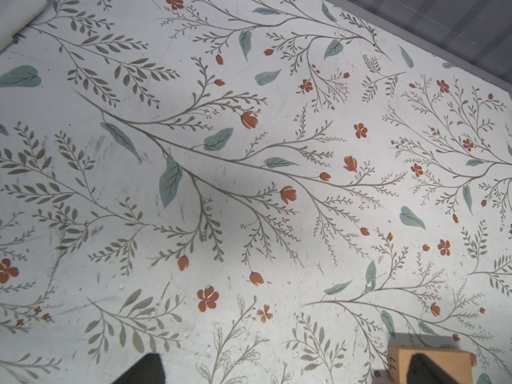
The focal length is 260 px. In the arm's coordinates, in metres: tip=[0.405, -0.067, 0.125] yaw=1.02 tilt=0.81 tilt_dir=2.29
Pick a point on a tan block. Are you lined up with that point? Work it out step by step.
Tan block: at (454, 360)
Going straight down, the gripper lands at: (242, 333)
Gap right in the picture ≈ 0.181 m
Gap up in the picture ≈ -0.025 m
Picture right, in the arm's axes = (cos(yaw), sin(yaw)) = (cos(1.02), sin(1.02)) = (0.523, 0.852)
Picture up, in the arm's axes = (-sin(yaw), cos(yaw)) = (-0.852, 0.523)
Move = gap right * picture right + gap up * picture up = 0.181 * (0.523, 0.852) + (-0.025) * (-0.852, 0.523) = (0.116, 0.141) m
New position = tip + move = (0.405, -0.067) + (0.116, 0.141) = (0.521, 0.074) m
Distance to move = sqrt(0.116^2 + 0.141^2) = 0.183 m
Lined up (within 0.02 m)? 0.183 >= 0.02, so no
